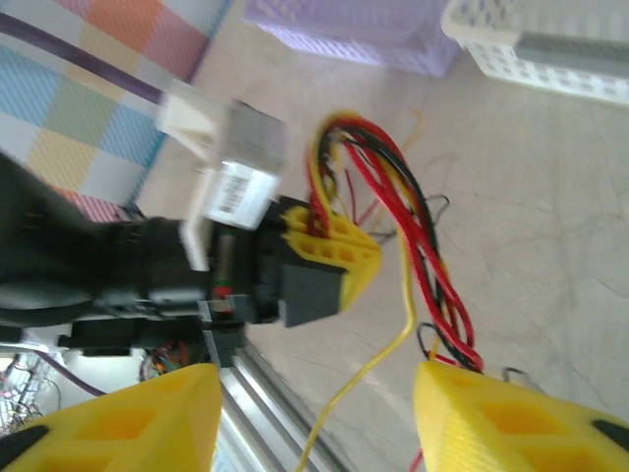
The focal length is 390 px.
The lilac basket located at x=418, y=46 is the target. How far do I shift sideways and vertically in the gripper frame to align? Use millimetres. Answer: To center the lilac basket located at x=418, y=46 on the tool axis, the gripper moves 87 millimetres right and 74 millimetres up.
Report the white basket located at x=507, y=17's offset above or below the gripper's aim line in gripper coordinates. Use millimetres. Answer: In the gripper's own frame, the vertical correction needed to align with the white basket located at x=507, y=17 is 97 millimetres up.
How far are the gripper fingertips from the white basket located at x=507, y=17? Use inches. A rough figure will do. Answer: The straight-line distance between the gripper tips and the white basket located at x=507, y=17 is 14 inches.
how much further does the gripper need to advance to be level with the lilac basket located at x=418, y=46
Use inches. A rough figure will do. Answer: Projected onto the approach axis, the distance from the fingertips to the lilac basket located at x=418, y=46 comes to 11 inches.
